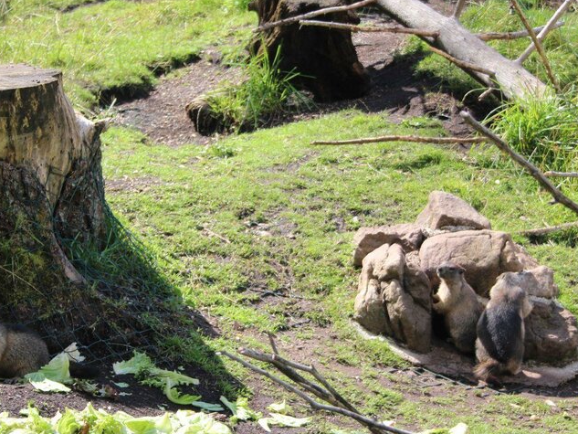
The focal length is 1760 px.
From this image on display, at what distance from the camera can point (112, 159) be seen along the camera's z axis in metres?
18.7

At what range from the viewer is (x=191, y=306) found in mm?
13229

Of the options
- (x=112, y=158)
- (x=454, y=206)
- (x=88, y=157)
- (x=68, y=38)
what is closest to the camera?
(x=88, y=157)

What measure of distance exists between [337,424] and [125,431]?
240cm

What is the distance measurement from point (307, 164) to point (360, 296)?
490 cm

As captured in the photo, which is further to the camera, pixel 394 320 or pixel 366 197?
pixel 366 197

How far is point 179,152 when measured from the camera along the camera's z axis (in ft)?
65.0

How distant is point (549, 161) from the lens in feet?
58.8

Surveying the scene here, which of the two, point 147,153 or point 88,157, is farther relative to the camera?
point 147,153

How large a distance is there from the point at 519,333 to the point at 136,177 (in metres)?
6.24

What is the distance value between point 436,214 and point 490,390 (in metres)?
2.85

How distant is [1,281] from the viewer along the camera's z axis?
1067cm

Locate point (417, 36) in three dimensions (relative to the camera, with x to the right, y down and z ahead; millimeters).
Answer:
(1667, -2341, 22818)

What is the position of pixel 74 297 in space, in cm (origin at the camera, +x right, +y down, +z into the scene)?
(-135, 51, 1109)

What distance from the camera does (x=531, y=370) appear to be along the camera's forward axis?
1316cm

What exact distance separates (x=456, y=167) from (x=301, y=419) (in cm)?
875

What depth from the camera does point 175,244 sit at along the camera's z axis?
15048 mm

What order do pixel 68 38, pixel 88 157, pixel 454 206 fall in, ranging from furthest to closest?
pixel 68 38 → pixel 454 206 → pixel 88 157

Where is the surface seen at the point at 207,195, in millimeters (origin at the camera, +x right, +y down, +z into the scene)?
(-780, -202, 16921)

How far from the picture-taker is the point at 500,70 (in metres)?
19.7

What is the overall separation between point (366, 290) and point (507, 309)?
148cm

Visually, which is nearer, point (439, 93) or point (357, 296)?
point (357, 296)

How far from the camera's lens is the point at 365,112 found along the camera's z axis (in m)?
21.2
